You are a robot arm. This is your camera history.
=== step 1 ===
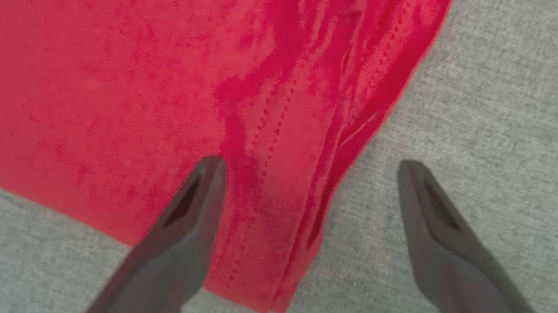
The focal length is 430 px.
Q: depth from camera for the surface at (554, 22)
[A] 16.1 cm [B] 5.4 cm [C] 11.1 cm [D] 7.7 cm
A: C
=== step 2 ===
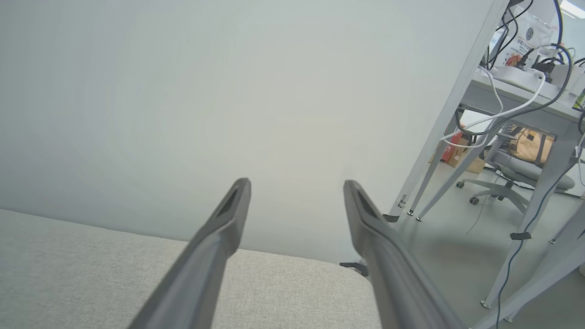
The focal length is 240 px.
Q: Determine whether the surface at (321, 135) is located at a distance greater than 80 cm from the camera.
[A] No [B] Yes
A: A
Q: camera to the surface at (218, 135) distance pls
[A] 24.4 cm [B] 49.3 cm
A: B
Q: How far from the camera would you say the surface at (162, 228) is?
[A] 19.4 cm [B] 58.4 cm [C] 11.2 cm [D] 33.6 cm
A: B
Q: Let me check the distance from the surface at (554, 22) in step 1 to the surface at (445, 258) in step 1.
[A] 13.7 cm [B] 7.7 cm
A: B
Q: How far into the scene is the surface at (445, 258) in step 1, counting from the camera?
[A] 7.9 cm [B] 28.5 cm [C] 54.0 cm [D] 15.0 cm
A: A
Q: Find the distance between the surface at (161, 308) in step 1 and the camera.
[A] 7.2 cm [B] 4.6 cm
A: A
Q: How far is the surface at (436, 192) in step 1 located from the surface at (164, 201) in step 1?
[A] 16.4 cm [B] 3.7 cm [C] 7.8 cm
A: C
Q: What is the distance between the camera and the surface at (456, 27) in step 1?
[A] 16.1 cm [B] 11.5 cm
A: B
